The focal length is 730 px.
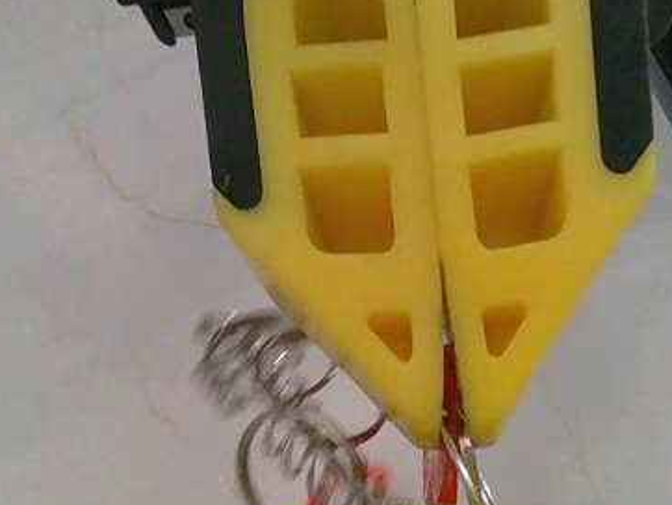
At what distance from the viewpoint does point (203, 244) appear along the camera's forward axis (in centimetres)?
38.6

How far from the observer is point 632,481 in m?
0.258

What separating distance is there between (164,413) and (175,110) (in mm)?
208

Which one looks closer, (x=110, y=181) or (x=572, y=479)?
(x=572, y=479)

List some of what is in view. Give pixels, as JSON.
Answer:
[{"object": "keyring", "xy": [273, 401]}]

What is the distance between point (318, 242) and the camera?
9.2cm

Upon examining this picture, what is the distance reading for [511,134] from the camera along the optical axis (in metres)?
0.085

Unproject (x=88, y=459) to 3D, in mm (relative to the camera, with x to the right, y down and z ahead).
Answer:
(-113, 94, 327)

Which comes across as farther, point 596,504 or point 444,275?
point 596,504

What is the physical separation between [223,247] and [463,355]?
0.305 meters

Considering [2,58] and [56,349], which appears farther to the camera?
[2,58]

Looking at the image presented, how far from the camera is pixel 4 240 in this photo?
0.432m

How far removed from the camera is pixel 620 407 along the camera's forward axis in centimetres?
27.6

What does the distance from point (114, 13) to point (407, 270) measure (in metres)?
0.521

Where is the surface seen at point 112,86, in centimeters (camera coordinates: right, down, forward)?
(-14.9, -11.1, 49.2)

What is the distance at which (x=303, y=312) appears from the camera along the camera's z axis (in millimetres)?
90

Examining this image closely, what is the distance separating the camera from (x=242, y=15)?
89 mm

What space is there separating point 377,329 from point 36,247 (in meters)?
0.378
